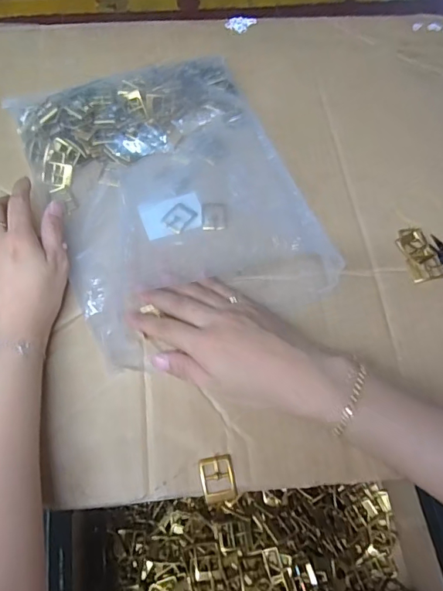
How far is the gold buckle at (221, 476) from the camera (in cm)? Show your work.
Edges: (213, 456), (222, 503)
True size ≈ 3.5 cm
Size in the image = sqrt((222 - 213)^2 + (503 - 456)^2) = 48 px
Focal length ≈ 480 px
Distance = focal length * true size / size in the image = 480 * 3.5 / 48 = 35.0 cm
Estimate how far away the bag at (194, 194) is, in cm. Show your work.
Edges: (32, 98), (142, 369)
True size ≈ 27.8 cm
Size in the image = sqrt((142 - 32)^2 + (369 - 98)^2) = 292 px
Distance = focal length * true size / size in the image = 480 * 27.8 / 292 = 45.7 cm
